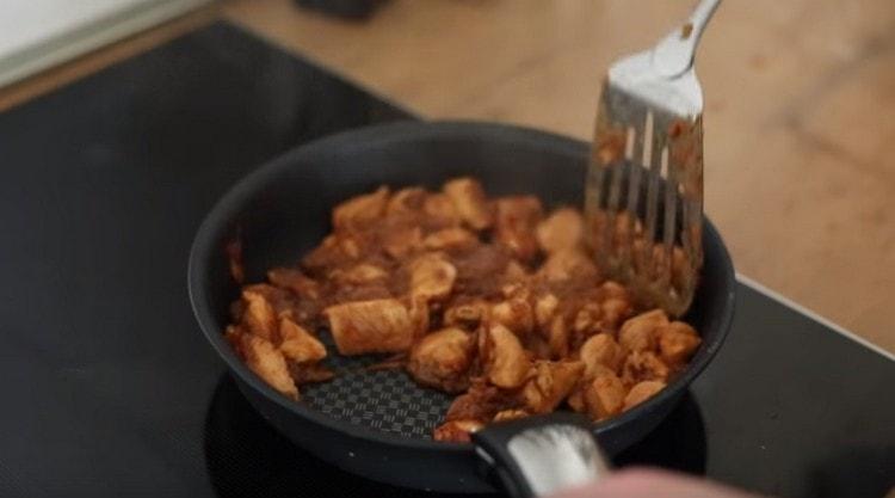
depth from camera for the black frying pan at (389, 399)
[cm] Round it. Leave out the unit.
92

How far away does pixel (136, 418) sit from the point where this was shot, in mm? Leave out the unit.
906

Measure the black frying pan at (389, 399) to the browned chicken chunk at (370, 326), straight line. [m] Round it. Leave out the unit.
0.04

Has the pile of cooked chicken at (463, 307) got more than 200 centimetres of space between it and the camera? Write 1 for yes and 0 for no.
0

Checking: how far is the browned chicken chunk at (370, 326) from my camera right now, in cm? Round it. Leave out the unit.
92

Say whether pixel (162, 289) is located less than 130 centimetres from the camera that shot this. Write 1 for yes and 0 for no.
1

